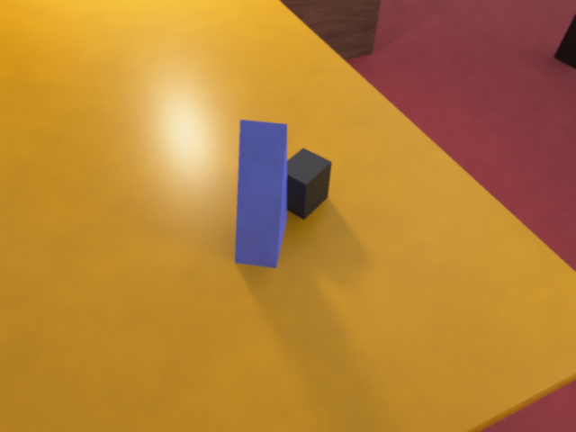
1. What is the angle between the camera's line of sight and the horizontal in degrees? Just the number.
47
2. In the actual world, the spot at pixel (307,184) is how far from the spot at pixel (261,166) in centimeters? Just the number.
6.2
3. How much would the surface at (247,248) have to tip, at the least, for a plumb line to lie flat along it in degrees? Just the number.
28
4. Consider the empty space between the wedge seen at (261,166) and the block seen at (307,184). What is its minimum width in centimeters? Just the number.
1.2
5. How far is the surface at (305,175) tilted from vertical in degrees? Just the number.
90
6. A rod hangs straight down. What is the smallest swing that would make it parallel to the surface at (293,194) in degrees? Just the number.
0
